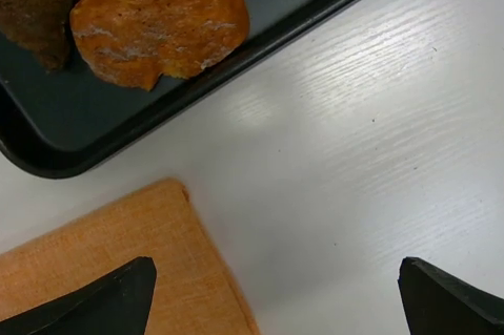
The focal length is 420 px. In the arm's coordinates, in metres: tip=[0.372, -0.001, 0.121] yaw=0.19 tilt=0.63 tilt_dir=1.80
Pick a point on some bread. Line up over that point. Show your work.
Bread: at (143, 28)
Where the gripper would land: (283, 193)
Offset right in the picture ≈ -0.077 m
Offset up in the picture ≈ 0.101 m
Picture right, in the arm's axes = (cos(yaw), sin(yaw)) = (cos(0.19), sin(0.19)) = (0.982, 0.189)
Picture up, in the arm's axes = (-sin(yaw), cos(yaw)) = (-0.189, 0.982)
Move = offset right × picture right + offset up × picture up = -0.077 × (0.982, 0.189) + 0.101 × (-0.189, 0.982) = (-0.095, 0.085) m
Target = tip + move = (0.372, -0.001) + (-0.095, 0.085) = (0.277, 0.084) m
Distance to move = √((-0.095)² + 0.085²) = 0.127 m
Lined up to begin with (within 0.02 m)? 0.127 ≥ 0.02, so no
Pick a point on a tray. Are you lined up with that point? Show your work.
Tray: at (57, 123)
Where the gripper would land: (283, 193)
Offset right in the picture ≈ -0.150 m
Offset up in the picture ≈ 0.048 m
Picture right, in the arm's axes = (cos(yaw), sin(yaw)) = (cos(0.19), sin(0.19)) = (0.982, 0.189)
Picture up, in the arm's axes = (-sin(yaw), cos(yaw)) = (-0.189, 0.982)
Move = offset right × picture right + offset up × picture up = -0.150 × (0.982, 0.189) + 0.048 × (-0.189, 0.982) = (-0.156, 0.019) m
Target = tip + move = (0.372, -0.001) + (-0.156, 0.019) = (0.216, 0.018) m
Distance to move = √((-0.156)² + 0.019²) = 0.157 m
Lined up (within 0.02 m)? 0.157 ≥ 0.02, so no
